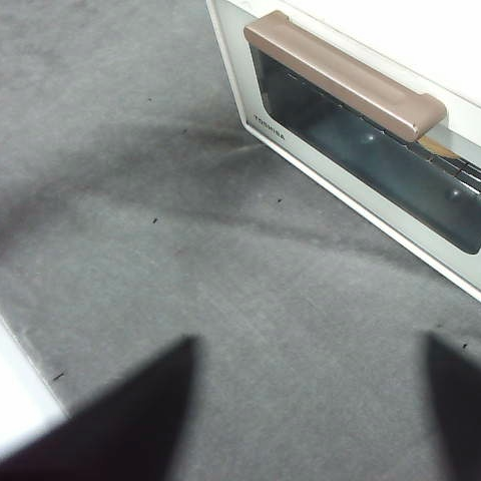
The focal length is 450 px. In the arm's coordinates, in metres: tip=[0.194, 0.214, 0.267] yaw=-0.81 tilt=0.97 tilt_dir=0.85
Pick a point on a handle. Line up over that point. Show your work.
Handle: pixel (402, 110)
Where the gripper would land: (348, 473)
Offset right in the picture ≈ 0.042 m
Offset up in the picture ≈ 0.146 m
Picture right, in the arm's axes = (cos(yaw), sin(yaw)) = (cos(-0.81), sin(-0.81)) = (0.689, -0.724)
Picture up, in the arm's axes = (-sin(yaw), cos(yaw)) = (0.724, 0.689)
Move = offset right × picture right + offset up × picture up = 0.042 × (0.689, -0.724) + 0.146 × (0.724, 0.689) = (0.135, 0.070) m
New position = tip + move = (0.194, 0.214) + (0.135, 0.070) = (0.329, 0.284) m
Length of the move = √(0.135² + 0.070²) = 0.152 m
Lined up before the move (within 0.02 m)? 0.152 ≥ 0.02, so no
